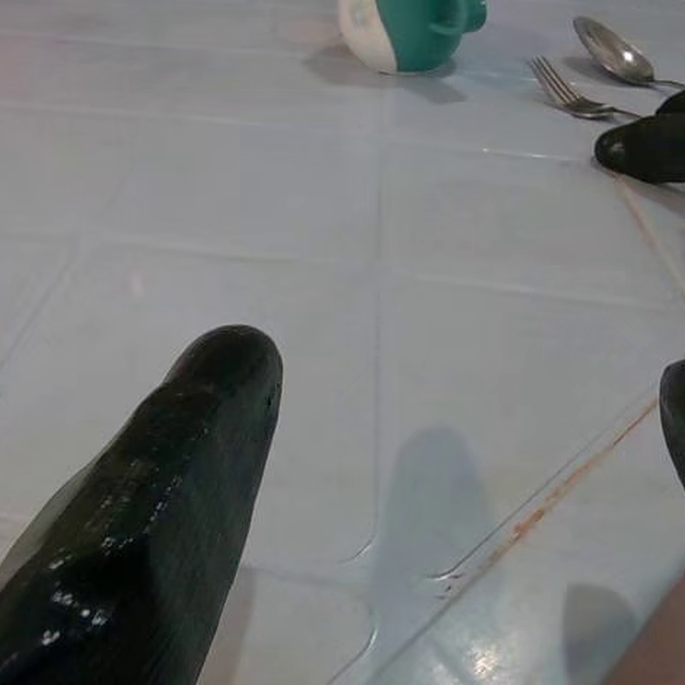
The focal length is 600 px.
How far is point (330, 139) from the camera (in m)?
0.284
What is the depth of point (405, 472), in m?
0.155
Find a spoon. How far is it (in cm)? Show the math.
Location: (617, 54)
Edges: (615, 75), (636, 48)
Size in the image = sqrt((636 - 615)**2 + (75 - 48)**2) = 34 px
Physical size ~ 2.1 cm
Distance = focal length * physical size / size in the image = 600 * 2.1 / 34 = 37.1 cm
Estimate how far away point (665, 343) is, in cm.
19.9
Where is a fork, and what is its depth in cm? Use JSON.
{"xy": [574, 102], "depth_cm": 33.1}
